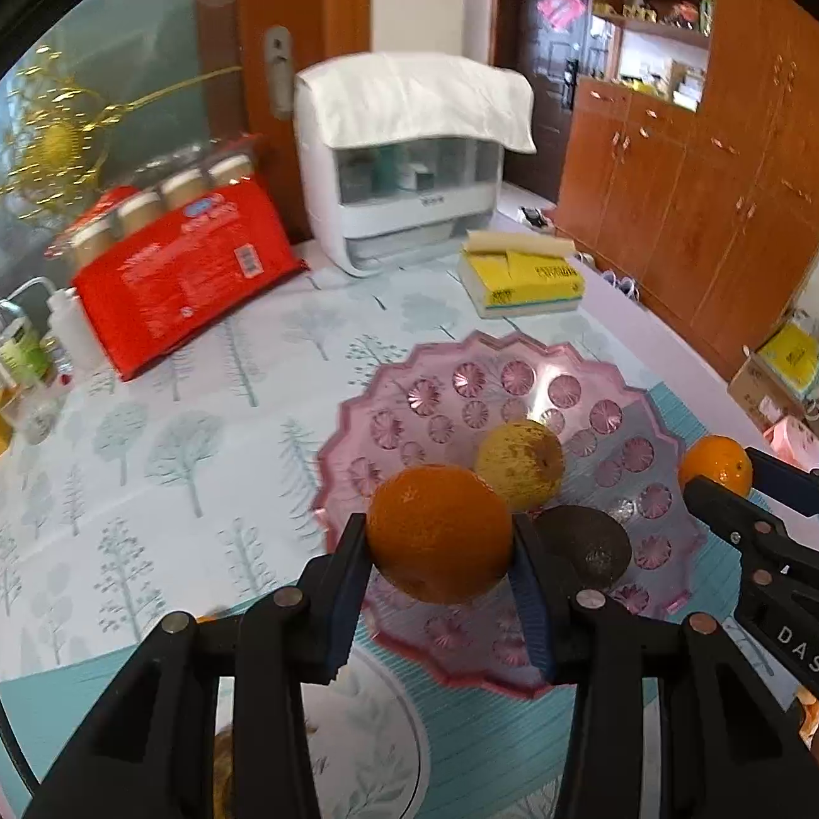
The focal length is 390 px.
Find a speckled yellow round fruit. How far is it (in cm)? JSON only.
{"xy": [519, 463], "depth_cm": 25.7}
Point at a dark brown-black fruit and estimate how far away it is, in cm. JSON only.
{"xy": [587, 545], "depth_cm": 22.3}
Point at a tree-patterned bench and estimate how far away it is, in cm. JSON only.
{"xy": [184, 404], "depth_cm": 35.9}
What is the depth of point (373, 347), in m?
0.409
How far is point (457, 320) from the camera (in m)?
0.436
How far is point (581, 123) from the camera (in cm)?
143.4
